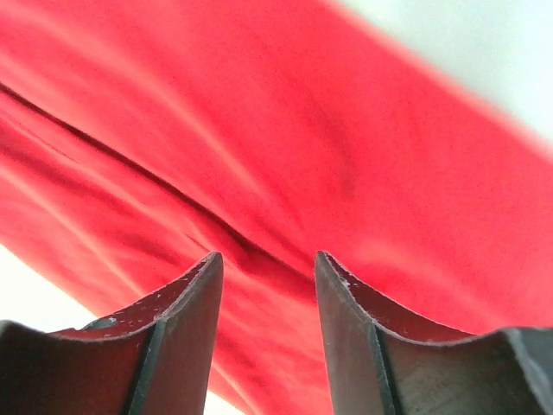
Prompt: How far does the camera sit from pixel (x=212, y=180)? Roughly is fine.
Response: 0.18 m

Prompt: How far away from the viewer does pixel (x=468, y=42) sit? Roughly is fine.
Response: 0.14 m

Prompt: Which is the closer of the two, pixel (x=254, y=316) or pixel (x=384, y=340)?
Response: pixel (x=384, y=340)

